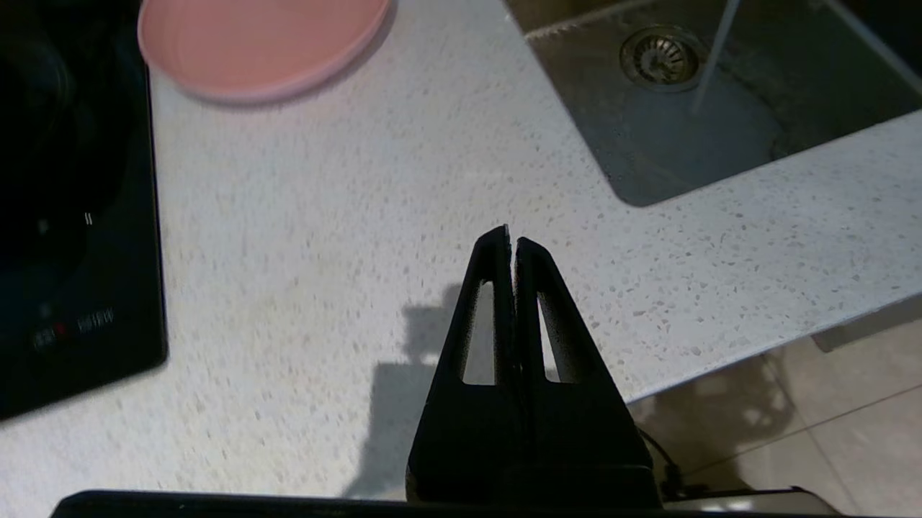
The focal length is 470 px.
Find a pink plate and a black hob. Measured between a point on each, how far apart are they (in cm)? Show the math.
Pink plate: at (245, 51), depth: about 36.7 cm
Black hob: at (81, 297), depth: about 29.0 cm
Gap in the image plane: about 20.2 cm
Depth gap = 36.7 - 29.0 = 7.7 cm
Total distance = sqrt(gap in the image plane^2 + depth gap^2) = sqrt(20.2^2 + 7.7^2) = 21.6 cm
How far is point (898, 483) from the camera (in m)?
0.904
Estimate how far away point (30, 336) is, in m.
0.281
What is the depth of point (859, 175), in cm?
28.7
